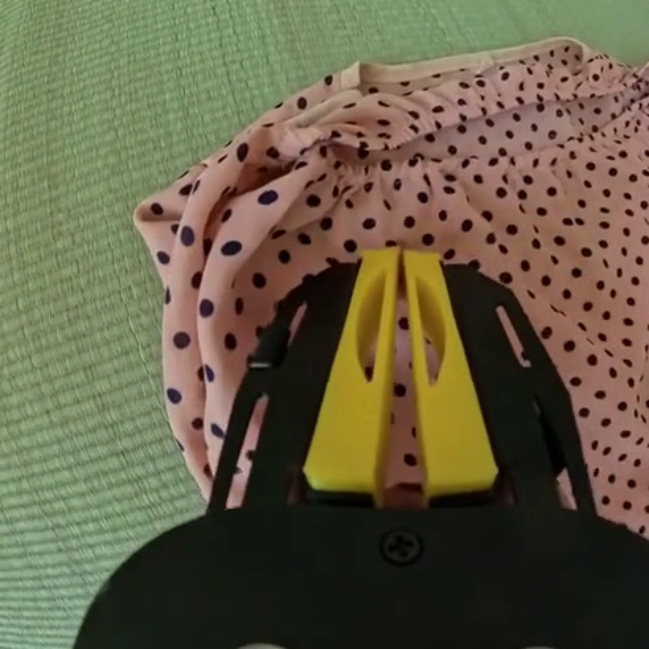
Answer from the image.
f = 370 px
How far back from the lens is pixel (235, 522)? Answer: 59 millimeters.
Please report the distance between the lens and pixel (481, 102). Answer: 191 millimeters.
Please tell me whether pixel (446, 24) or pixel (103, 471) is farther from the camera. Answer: Pixel (446, 24).
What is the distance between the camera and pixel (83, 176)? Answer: 180 millimeters.
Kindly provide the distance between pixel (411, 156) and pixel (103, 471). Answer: 245 millimeters.
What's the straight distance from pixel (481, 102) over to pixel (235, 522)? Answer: 244 millimeters.
